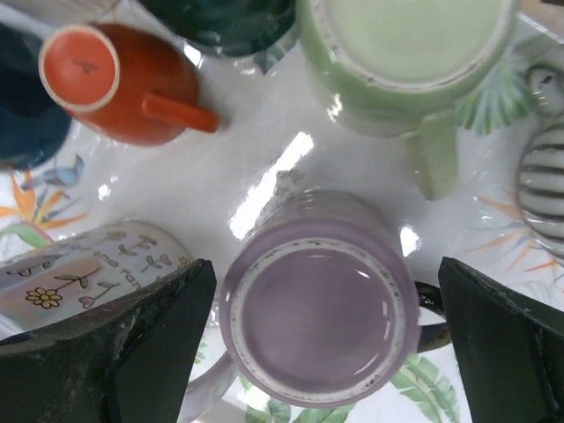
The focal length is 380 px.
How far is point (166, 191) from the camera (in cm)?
23.3
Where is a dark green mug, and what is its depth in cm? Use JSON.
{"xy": [233, 28], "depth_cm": 18.3}
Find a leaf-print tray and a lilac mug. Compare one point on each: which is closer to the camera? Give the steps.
Leaf-print tray: pixel (202, 184), depth ≈ 23.2 cm
Lilac mug: pixel (323, 297), depth ≈ 15.0 cm
Compare the depths: 15.0 < 23.2
Closer to the camera: lilac mug
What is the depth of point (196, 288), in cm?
12.9
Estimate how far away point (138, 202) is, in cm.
23.4
